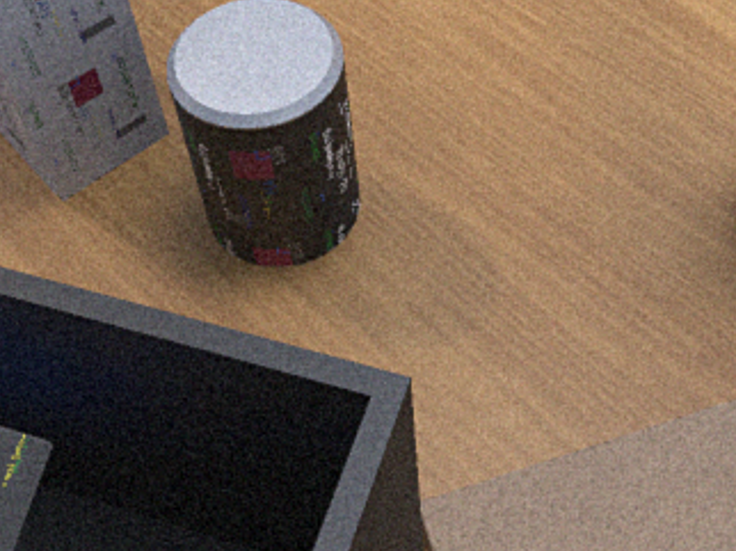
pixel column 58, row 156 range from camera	582 millimetres
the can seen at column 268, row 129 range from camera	488 millimetres
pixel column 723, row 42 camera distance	637 millimetres
